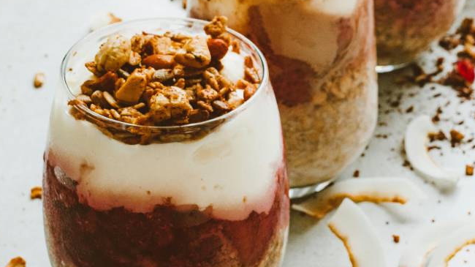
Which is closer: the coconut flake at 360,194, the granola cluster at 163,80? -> granola cluster
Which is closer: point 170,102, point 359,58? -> point 170,102
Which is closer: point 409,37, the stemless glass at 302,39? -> stemless glass at 302,39
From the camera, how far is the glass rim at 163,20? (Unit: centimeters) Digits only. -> 52.5
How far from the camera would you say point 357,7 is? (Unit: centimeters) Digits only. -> 56.4
